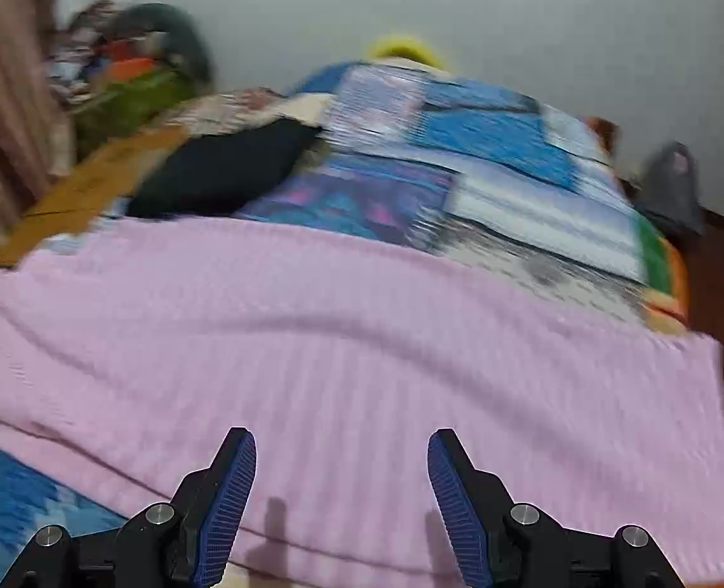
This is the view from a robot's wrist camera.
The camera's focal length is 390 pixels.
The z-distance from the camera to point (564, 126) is 55.7 cm.
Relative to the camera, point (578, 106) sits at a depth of 131.4 cm.
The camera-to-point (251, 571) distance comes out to 11.9 cm.
